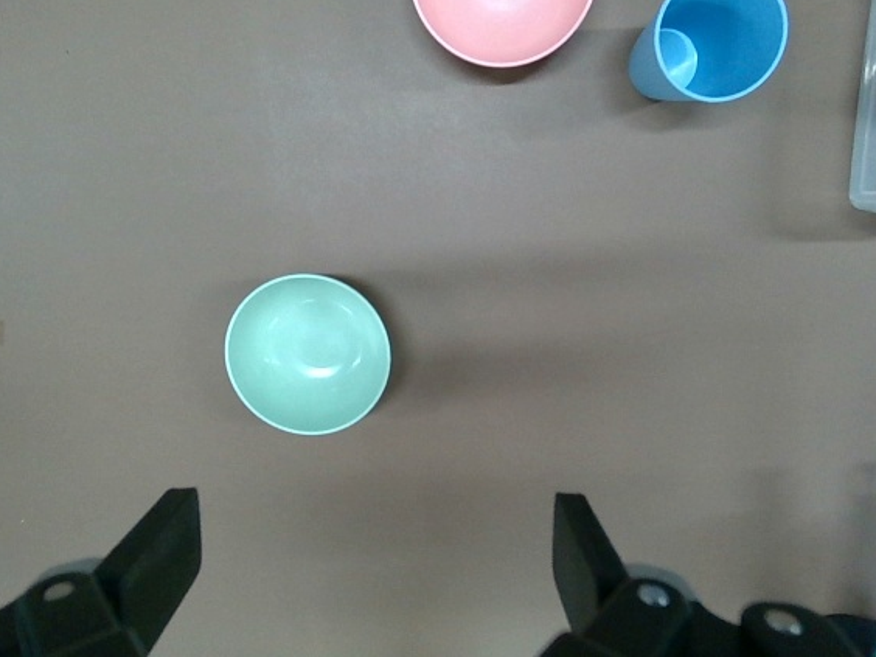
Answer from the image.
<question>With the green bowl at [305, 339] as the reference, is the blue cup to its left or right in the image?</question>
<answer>right</answer>
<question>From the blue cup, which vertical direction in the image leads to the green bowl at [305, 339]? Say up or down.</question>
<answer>down</answer>
